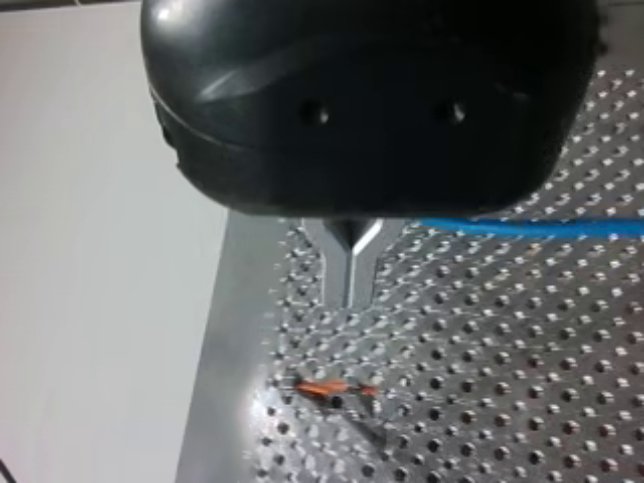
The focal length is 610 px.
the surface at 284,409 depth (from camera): 41.6 cm
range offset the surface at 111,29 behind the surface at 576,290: 118.8 cm
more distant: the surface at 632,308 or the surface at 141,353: The surface at 141,353
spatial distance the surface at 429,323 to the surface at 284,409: 11.6 cm
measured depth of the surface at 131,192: 139.3 cm
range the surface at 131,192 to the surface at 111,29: 50.2 cm
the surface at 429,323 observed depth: 42.4 cm
